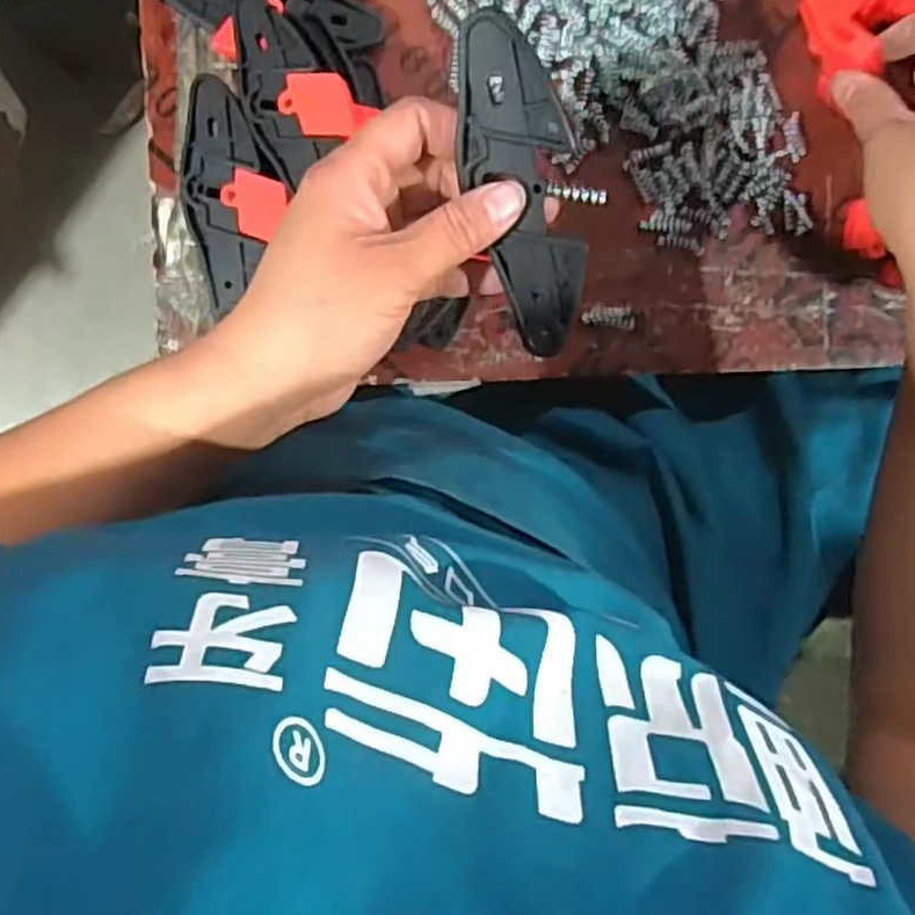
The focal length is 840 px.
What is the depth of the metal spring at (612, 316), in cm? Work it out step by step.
Edge pixels: (580, 314), (637, 319)
Real span ≈ 3.2 cm
Span in the image = sqrt((637 - 580)^2 + (319 - 314)^2) = 57 px
Depth = focal length * real span / span in the image = 840 * 3.2 / 57 = 47.2 cm
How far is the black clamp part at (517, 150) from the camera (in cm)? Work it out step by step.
Edge pixels: (502, 13), (537, 358)
Real span ≈ 12.7 cm
Span in the image = sqrt((537 - 502)^2 + (358 - 13)^2) = 347 px
Depth = focal length * real span / span in the image = 840 * 12.7 / 347 = 30.7 cm
